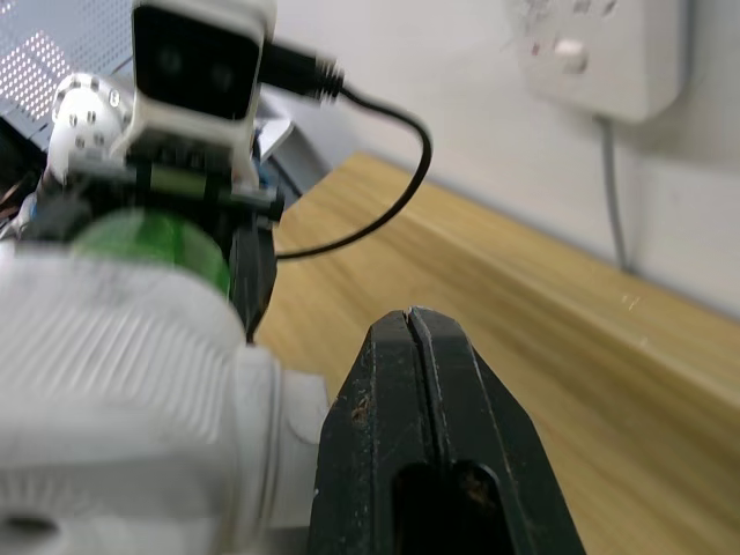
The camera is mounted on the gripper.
Of point (467, 360) and point (720, 297), nearest the camera position is point (467, 360).
Point (578, 133) has a depth from the camera of 298 mm.
Along the camera's viewing axis, point (342, 278) is 531 mm out.
The distance from the camera to point (592, 359) comes out to 337 mm.
